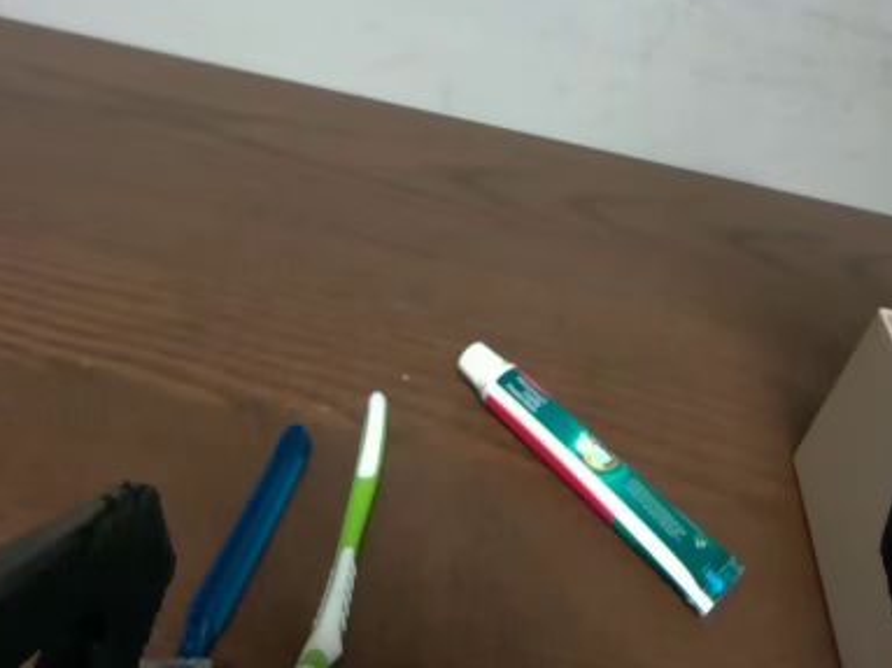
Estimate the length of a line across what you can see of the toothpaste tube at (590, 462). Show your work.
Actual size ≈ 14.4 cm
Edges: (470, 346), (723, 591)
Size in pixels = √((723 − 470)² + (591 − 346)²) = 352 px
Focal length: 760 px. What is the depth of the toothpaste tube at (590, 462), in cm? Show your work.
Depth = focal length × actual size ÷ size in pixels = 760 × 14.4 ÷ 352 = 31.1 cm
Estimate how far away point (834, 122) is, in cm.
58.9
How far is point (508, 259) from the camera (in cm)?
45.5
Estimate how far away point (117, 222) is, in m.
0.405
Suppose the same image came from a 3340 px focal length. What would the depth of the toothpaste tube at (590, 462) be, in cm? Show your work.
Depth = focal length × actual size ÷ size in pixels = 3340 × 14.4 ÷ 352 = 136.6 cm
